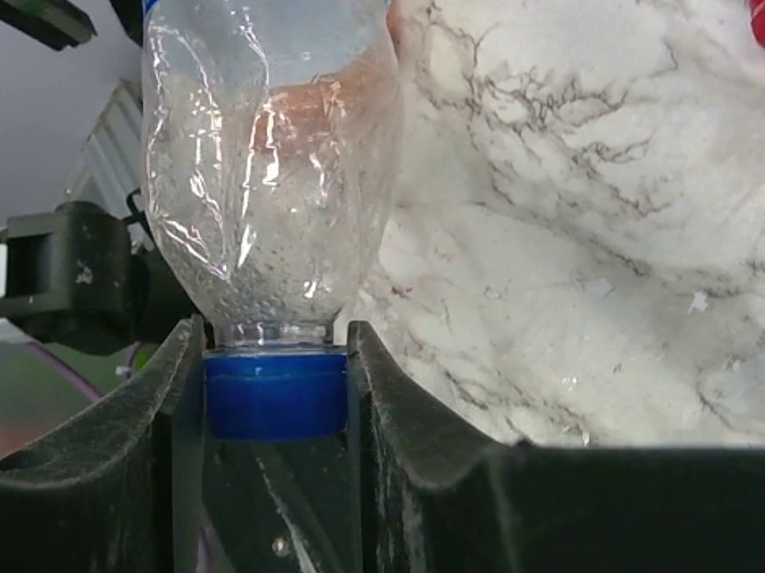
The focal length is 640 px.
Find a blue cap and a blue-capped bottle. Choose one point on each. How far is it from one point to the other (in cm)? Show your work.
Blue cap: pixel (264, 394), depth ≈ 12.9 cm
Blue-capped bottle: pixel (275, 113), depth ≈ 13.4 cm
Offset across the image ≈ 5.8 cm
Depth offset = 13.4 − 12.9 = 0.5 cm
Total distance = √(offset across the image² + depth offset²) = √(5.8² + 0.5²) = 5.8 cm
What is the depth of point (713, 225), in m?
0.267
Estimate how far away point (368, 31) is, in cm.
14.5
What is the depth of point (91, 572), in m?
0.064
